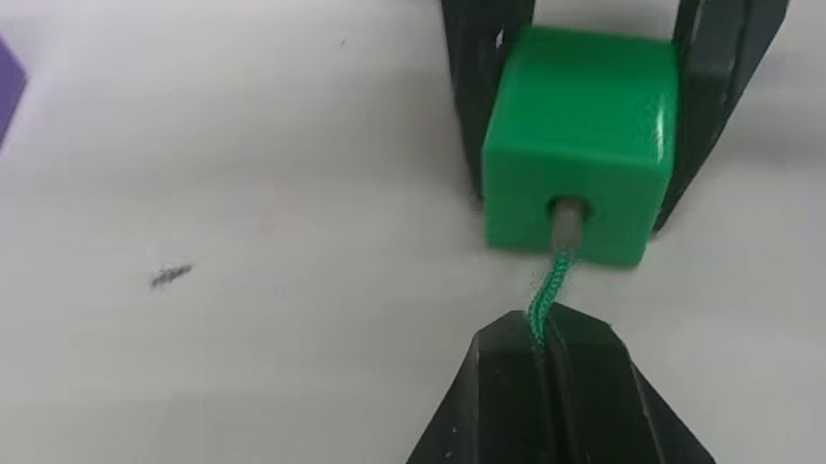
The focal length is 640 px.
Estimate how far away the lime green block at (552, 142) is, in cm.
9.9
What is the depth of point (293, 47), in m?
0.156
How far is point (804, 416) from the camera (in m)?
0.097
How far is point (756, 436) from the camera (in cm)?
9.5
